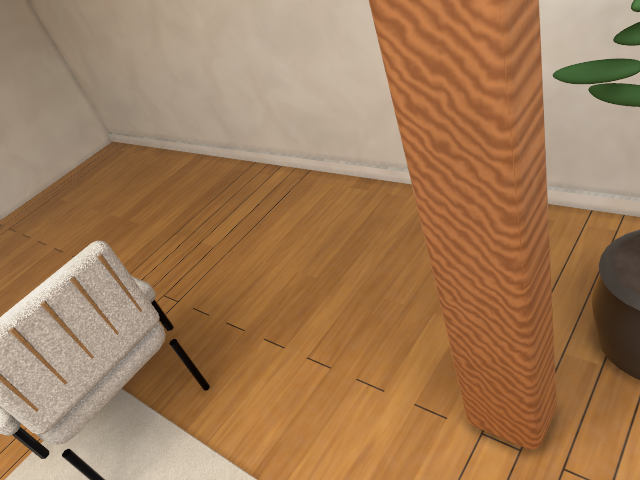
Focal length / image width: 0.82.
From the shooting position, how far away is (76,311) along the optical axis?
1.85 m

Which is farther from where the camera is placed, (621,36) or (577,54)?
(577,54)

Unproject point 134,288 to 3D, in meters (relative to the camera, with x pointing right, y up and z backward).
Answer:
(-0.711, -0.186, -2.015)

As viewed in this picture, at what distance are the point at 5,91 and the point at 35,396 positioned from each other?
12.041 ft

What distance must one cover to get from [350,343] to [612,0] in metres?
1.73

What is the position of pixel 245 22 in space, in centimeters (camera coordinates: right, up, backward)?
(-44.8, 130.8, -316.3)

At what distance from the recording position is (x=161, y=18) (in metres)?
3.61

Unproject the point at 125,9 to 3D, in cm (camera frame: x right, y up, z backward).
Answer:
(-139.7, 165.5, -377.8)

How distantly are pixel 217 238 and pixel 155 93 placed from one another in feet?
5.37

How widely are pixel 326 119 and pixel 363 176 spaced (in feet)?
1.43

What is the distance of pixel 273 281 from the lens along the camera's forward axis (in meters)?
2.90

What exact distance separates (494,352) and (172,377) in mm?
1653

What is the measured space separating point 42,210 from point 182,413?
2982 mm

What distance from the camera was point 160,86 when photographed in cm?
417.7

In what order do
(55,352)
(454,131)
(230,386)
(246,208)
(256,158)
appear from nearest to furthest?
(454,131), (55,352), (230,386), (246,208), (256,158)

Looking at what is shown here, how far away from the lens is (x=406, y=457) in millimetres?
1918

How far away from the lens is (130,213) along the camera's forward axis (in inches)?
158.01

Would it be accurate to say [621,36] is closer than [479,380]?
Yes

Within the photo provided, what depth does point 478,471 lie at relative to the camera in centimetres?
180.5

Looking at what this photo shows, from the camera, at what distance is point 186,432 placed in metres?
2.28

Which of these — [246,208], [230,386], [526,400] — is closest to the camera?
[526,400]

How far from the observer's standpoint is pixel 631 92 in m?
1.48

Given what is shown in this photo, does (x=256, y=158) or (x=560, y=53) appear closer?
(x=560, y=53)
